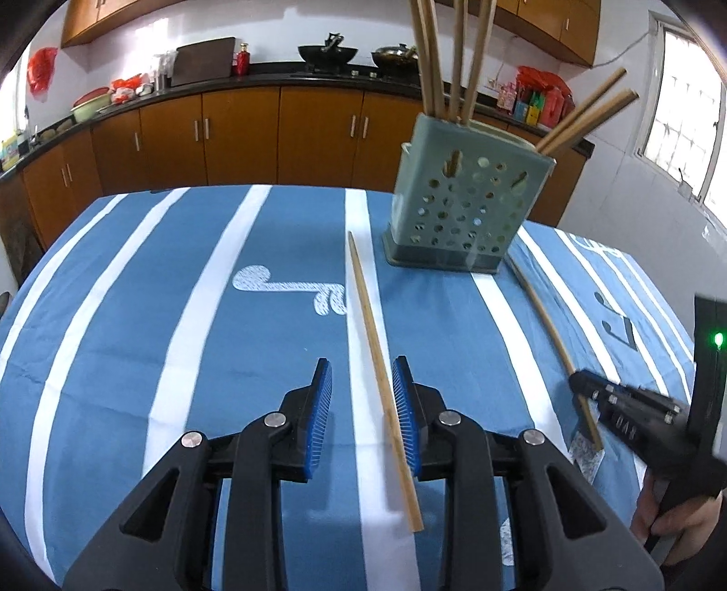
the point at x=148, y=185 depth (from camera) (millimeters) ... 1116
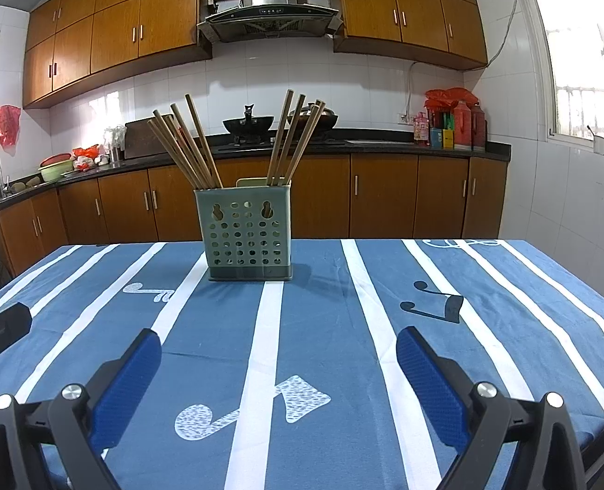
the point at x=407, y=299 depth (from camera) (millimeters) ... 371
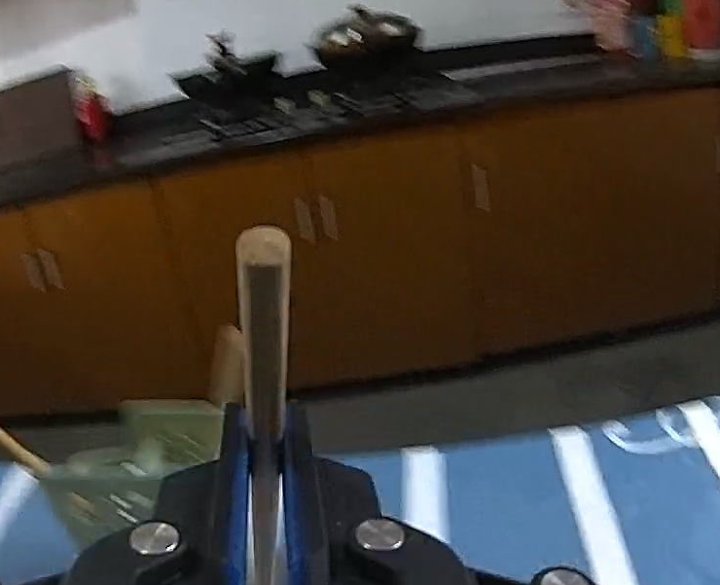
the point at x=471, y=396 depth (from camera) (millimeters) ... 1601
